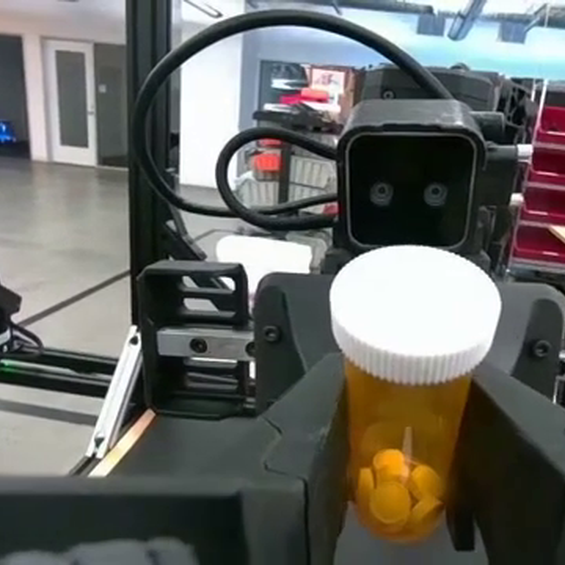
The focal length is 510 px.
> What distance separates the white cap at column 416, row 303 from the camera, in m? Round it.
0.08m
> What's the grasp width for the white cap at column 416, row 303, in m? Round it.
0.03m
